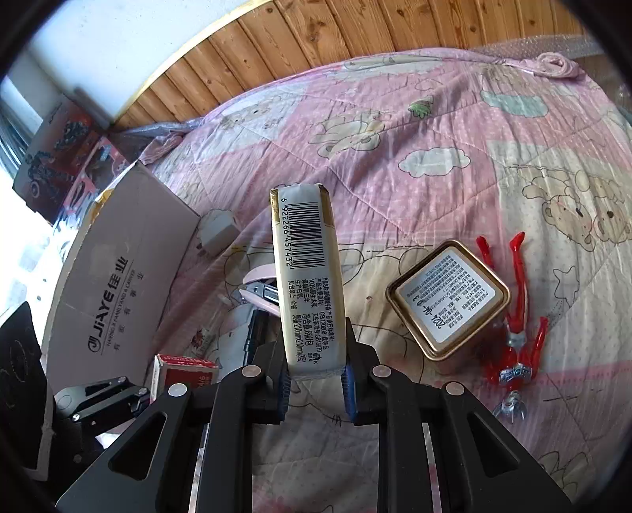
Estimate how far from the lens the surface at (339, 290) is.
(A) 21.9 inches
(B) 3.6 inches
(C) 6.5 inches
(D) 12.0 inches
B
Estimate how far from the lens the surface at (314, 152) is.
(A) 48.3 inches
(B) 10.5 inches
(C) 103.8 inches
(D) 22.5 inches
B
Estimate how far from the lens the surface at (342, 355) is.
(A) 8.0 inches
(B) 5.2 inches
(C) 3.4 inches
C
